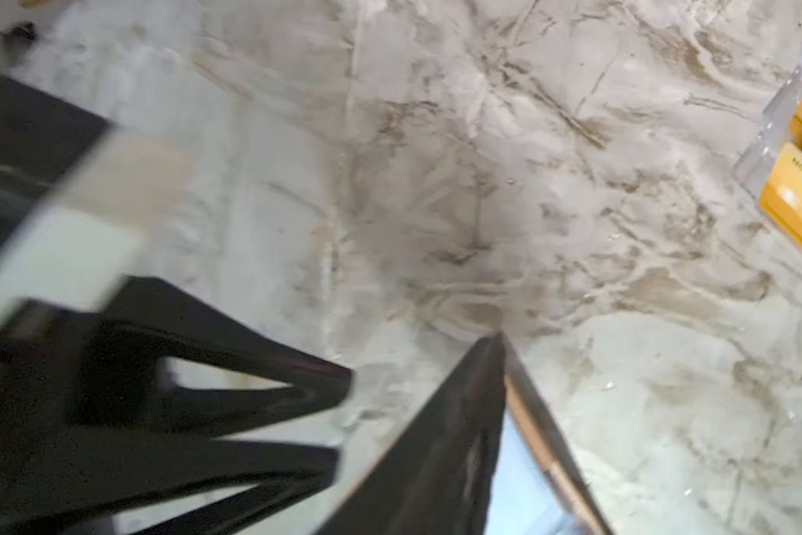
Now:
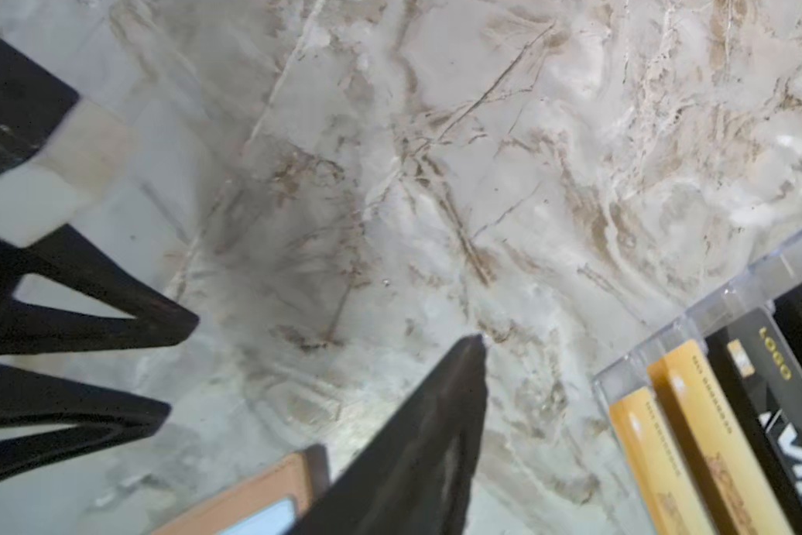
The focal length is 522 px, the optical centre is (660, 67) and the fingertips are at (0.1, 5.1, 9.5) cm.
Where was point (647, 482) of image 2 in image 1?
out of view
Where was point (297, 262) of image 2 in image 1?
[425, 195]
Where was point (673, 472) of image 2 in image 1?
out of view
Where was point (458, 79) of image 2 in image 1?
out of view
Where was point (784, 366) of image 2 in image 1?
out of view
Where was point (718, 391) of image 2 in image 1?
out of view
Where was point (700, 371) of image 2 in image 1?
out of view
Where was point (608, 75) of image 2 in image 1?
out of view
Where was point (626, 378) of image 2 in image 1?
[765, 157]
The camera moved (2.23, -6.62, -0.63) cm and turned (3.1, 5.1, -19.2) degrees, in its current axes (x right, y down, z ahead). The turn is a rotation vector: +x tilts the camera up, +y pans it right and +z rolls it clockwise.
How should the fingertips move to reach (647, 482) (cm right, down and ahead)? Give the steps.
Match in image 1: out of view, so can't triangulate
Estimated depth ≈ 21.3 cm
Right of the camera ≈ -0.5 cm
Down from the camera ≈ 15.8 cm
Offset = (right, down, depth) - fingertips = (-0.5, 15.8, 21.3) - (0.1, 5.1, 9.5) = (-0.6, 10.7, 11.8) cm
Between the fingers? no
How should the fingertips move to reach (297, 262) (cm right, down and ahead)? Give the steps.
Match in image 1: (425, 195)
Lens distortion: small
Corrected for the turn = (425, 195) rotated by (-3.1, -5.1, 19.2) degrees = (328, 134)
Shift in y = 134 - 262 = -128 px
Pixels from centre = 134 - 67 = 67 px
Depth = (focal length · move down - pixels from centre · move ahead) / shift = (522 · (-6.62) - 67 · (-0.63)) / (-128) = (-3455.64 - (-42.21)) / (-128) = -3413.43 / (-128) = 26.7 cm
Right of the camera ≈ -18.6 cm
Down from the camera ≈ 9.4 cm
Offset = (right, down, depth) - fingertips = (-18.6, 9.4, 26.7) - (0.1, 5.1, 9.5) = (-18.7, 4.3, 17.2) cm
Between the fingers? no
